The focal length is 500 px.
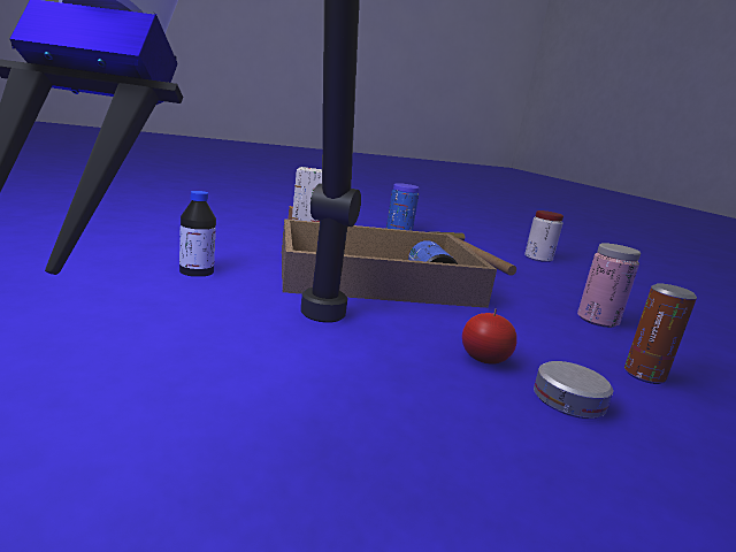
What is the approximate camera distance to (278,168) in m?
2.571

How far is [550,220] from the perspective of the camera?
1.318 meters

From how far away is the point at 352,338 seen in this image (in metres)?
0.730

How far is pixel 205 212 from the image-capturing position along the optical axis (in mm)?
859

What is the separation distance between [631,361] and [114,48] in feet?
2.444

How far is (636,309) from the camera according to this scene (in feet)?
3.491

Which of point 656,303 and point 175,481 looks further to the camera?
point 656,303

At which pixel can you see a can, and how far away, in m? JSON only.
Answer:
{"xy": [573, 389], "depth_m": 0.608}

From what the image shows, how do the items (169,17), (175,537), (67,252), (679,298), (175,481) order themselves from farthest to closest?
(679,298), (175,481), (175,537), (169,17), (67,252)

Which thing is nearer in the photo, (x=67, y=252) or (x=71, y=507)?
(x=67, y=252)

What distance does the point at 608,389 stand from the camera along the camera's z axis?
2.037 ft

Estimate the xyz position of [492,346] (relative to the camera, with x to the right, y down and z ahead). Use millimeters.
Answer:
(165, 94, 683)

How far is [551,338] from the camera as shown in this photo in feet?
2.772

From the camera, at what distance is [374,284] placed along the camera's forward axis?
892mm

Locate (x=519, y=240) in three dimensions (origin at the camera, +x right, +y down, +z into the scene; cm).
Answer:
(46.2, -10.8, 158.2)

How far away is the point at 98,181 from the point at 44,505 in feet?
0.869

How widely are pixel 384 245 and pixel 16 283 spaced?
71.1 centimetres

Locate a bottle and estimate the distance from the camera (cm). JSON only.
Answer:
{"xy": [197, 237], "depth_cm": 85.7}

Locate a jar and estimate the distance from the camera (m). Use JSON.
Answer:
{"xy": [403, 207], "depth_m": 1.410}

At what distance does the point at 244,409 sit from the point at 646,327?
55.8 centimetres
